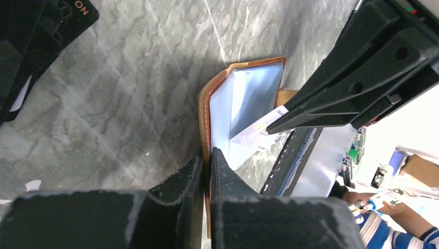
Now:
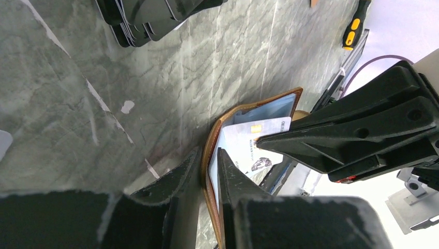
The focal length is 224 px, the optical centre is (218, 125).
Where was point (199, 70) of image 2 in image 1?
[109, 107]
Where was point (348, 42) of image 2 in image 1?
out of view
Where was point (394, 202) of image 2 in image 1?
out of view
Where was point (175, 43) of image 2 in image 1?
[51, 103]
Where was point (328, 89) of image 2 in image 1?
[356, 9]
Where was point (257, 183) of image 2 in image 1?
[276, 153]
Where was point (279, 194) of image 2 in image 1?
[317, 146]
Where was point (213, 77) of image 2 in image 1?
[137, 102]
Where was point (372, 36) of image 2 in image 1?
out of view
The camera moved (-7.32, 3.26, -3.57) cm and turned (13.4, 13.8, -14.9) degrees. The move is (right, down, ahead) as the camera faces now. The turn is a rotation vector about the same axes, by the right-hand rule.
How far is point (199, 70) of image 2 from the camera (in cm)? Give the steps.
Match in image 1: (109, 107)
Lens distortion: small
With the camera's turn undone = (109, 107) rotated by (-13.4, -13.8, 14.9) degrees = (36, 121)
Parallax in x = 36 − 199 = -163 px
Pixels from centre = 36 − 218 = -182 px
Depth = (focal length × move right − pixels from centre × move ahead) / parallax = (224 × (-7.32) − (-182) × (-3.57)) / (-163) = (-1639.68 − 649.74) / (-163) = -2289.42 / (-163) = 14.0 cm
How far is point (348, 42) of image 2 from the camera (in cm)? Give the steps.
Match in image 1: out of view, so can't triangulate
Depth ≈ 39.1 cm
